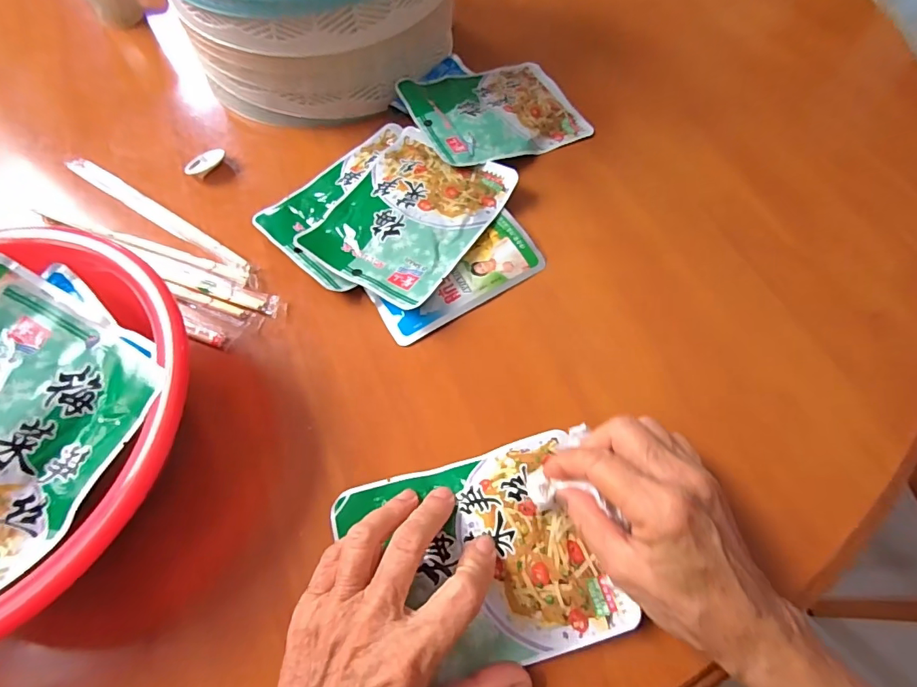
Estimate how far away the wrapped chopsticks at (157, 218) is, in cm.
37.6
